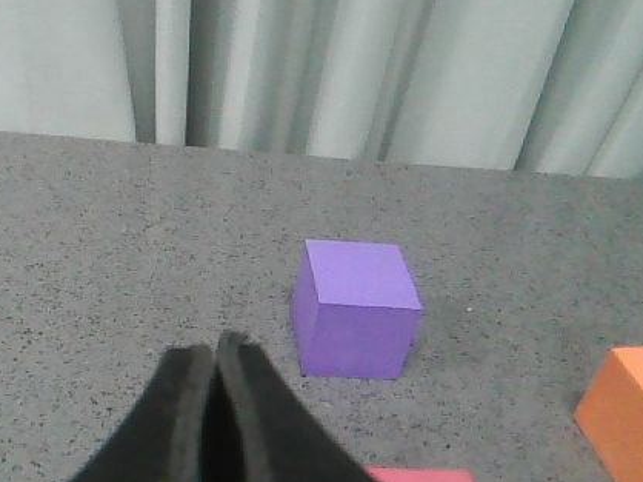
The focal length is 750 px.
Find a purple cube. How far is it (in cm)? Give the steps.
Location: (356, 299)
Endpoints: (353, 377), (360, 243)
Size in the image = sqrt((360 - 353)**2 + (377 - 243)**2) = 134 px
Real size ~ 8.3 cm
Depth = focal length * real size / size in the image = 750 * 8.3 / 134 = 46.5 cm
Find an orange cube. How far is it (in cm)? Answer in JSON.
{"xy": [639, 411], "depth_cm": 40.3}
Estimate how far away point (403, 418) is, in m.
0.444
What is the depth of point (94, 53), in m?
0.635
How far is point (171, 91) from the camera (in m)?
0.660
